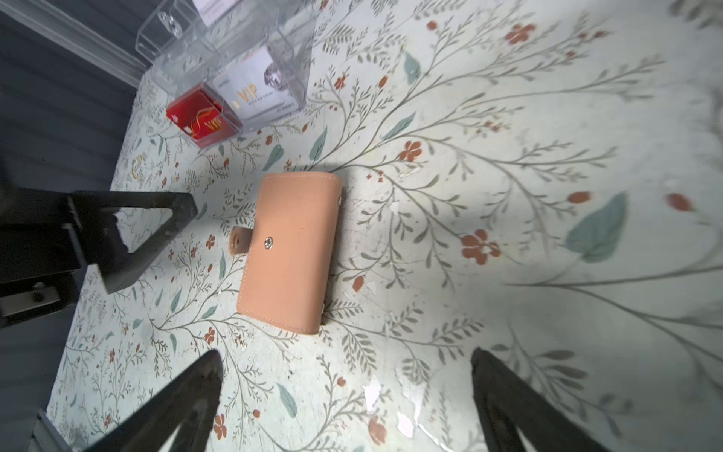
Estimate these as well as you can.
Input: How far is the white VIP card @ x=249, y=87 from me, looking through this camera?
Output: 0.257 m
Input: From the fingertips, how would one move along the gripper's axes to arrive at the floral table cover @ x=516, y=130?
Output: right 0.098 m, up 0.065 m and forward 0.088 m
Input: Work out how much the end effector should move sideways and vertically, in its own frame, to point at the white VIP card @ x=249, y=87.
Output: left 0.096 m and up 0.085 m
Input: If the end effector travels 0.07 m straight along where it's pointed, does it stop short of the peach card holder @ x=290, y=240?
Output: yes
